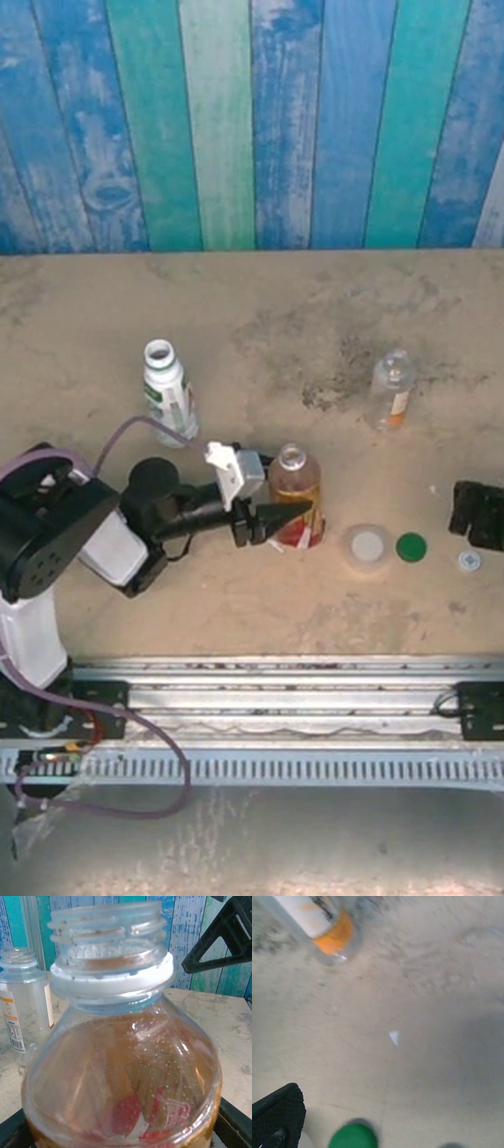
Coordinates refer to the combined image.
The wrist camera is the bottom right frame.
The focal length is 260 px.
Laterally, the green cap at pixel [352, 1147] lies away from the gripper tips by 5.2 cm to the left.
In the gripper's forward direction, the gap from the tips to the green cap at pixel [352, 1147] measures 5.8 cm.
